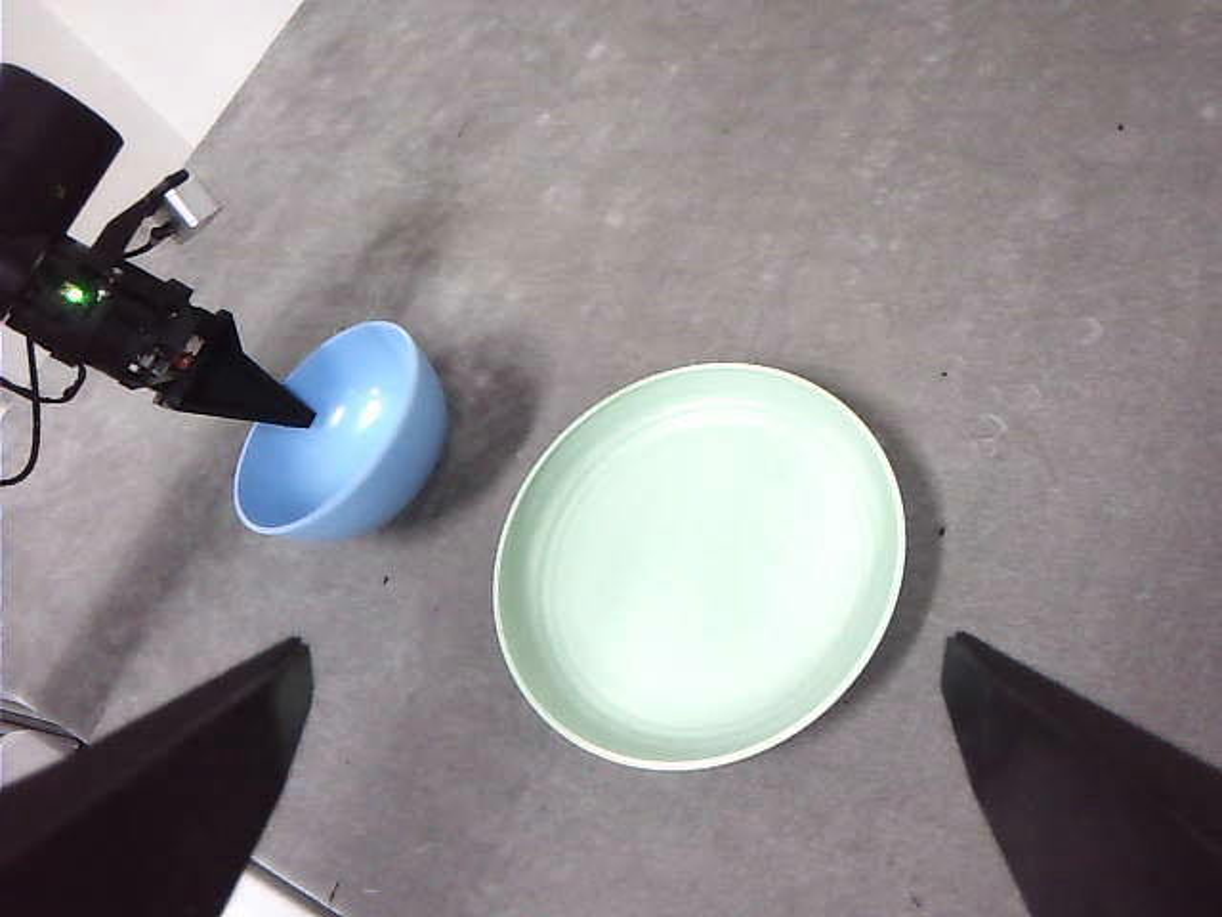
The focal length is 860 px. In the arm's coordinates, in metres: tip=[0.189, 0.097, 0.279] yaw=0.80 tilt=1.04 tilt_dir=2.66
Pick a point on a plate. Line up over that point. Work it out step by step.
Plate: at (701, 562)
Where the gripper would land: (926, 901)
Gap right in the image ≈ -0.074 m
Gap up in the image ≈ 0.144 m
Image right, in the arm's axes = (cos(yaw), sin(yaw)) = (cos(0.80), sin(0.80)) = (0.697, 0.717)
Image up, in the arm's axes = (-sin(yaw), cos(yaw)) = (-0.717, 0.697)
Move = gap right * image right + gap up * image up = -0.074 * (0.697, 0.717) + 0.144 * (-0.717, 0.697) = (-0.155, 0.047) m
Goal = tip + move = (0.189, 0.097) + (-0.155, 0.047) = (0.034, 0.144) m
Length of the move = sqrt((-0.155)^2 + 0.047^2) = 0.162 m
Lined up already (within 0.02 m)? 0.162 >= 0.02, so no
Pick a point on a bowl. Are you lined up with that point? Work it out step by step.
Bowl: at (354, 440)
Where the gripper would land: (926, 901)
Gap right in the image ≈ -0.285 m
Gap up in the image ≈ 0.257 m
Image right, in the arm's axes = (cos(yaw), sin(yaw)) = (cos(0.80), sin(0.80)) = (0.697, 0.717)
Image up, in the arm's axes = (-sin(yaw), cos(yaw)) = (-0.717, 0.697)
Move = gap right * image right + gap up * image up = -0.285 * (0.697, 0.717) + 0.257 * (-0.717, 0.697) = (-0.383, -0.025) m
Goal = tip + move = (0.189, 0.097) + (-0.383, -0.025) = (-0.194, 0.072) m
Length of the move = sqrt((-0.383)^2 + (-0.025)^2) = 0.384 m
Lined up (within 0.02 m)? 0.384 >= 0.02, so no
